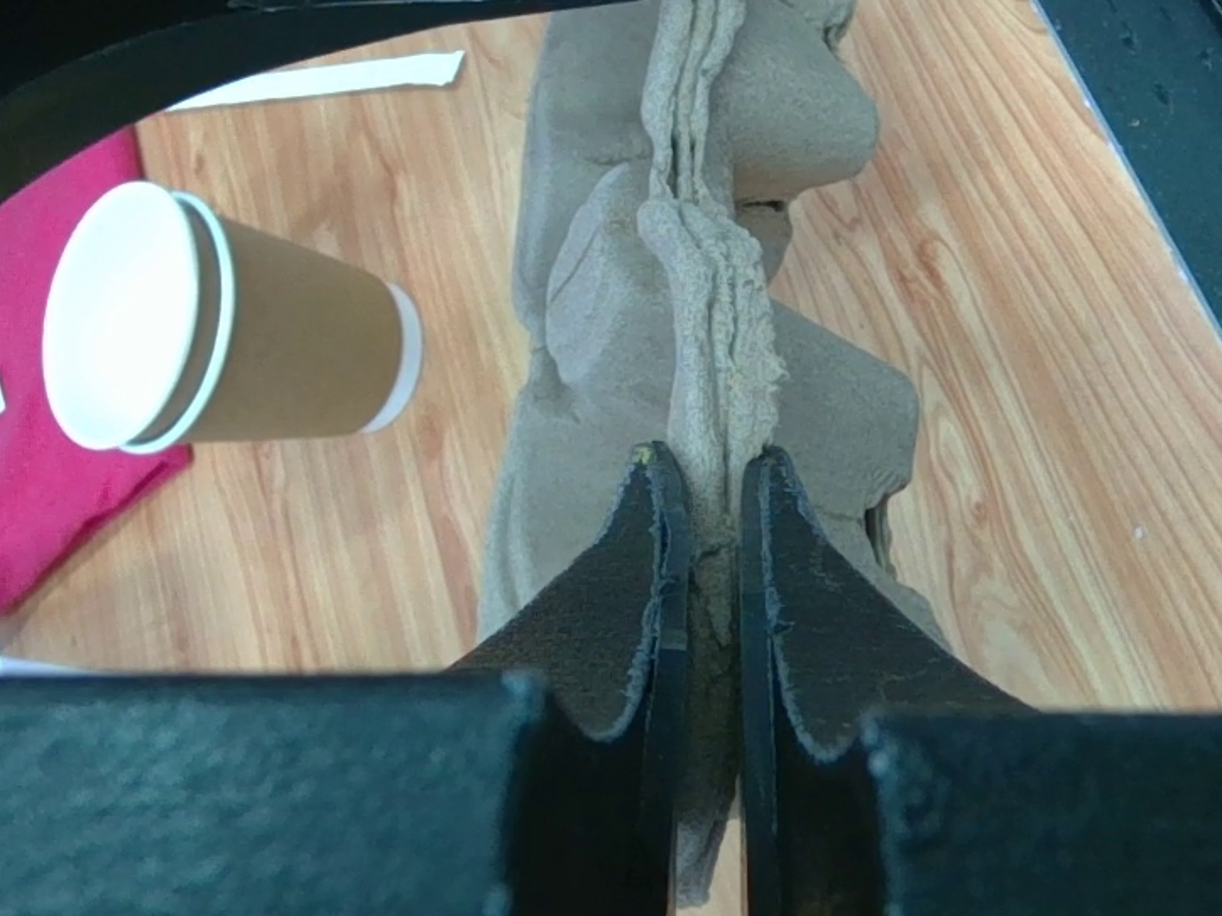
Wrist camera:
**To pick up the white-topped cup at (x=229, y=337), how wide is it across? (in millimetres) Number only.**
73

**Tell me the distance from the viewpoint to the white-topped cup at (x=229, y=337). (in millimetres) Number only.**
344

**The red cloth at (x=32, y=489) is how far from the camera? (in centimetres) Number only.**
54.5

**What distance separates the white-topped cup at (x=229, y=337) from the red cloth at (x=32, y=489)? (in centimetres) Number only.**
28.7

